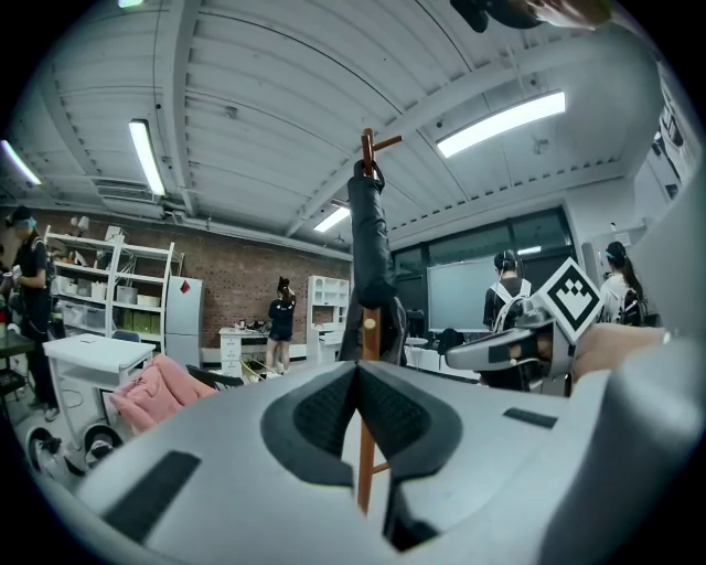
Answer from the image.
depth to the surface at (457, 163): 153.6 centimetres
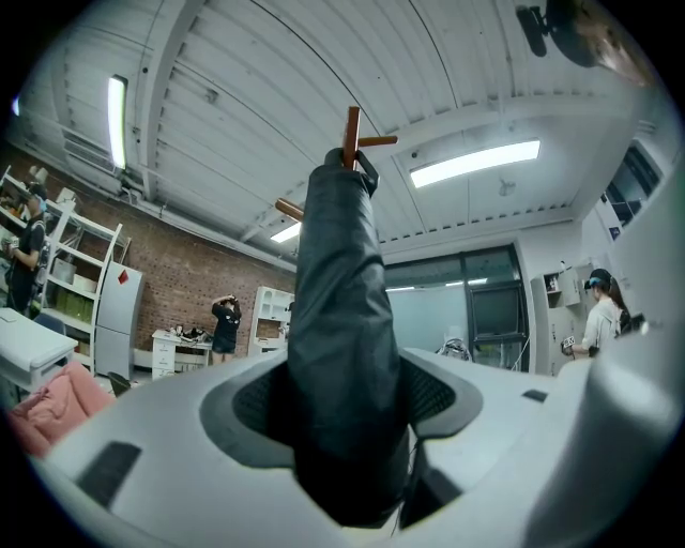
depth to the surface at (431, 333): 246.7 centimetres
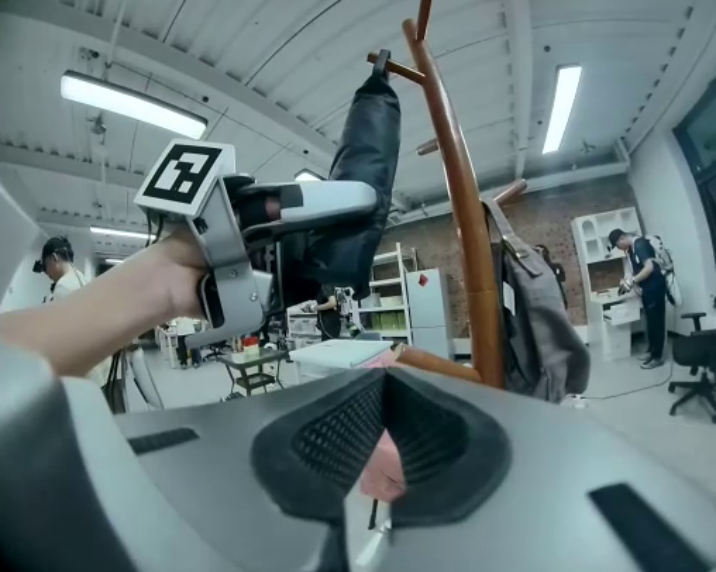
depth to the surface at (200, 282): 13.3 centimetres
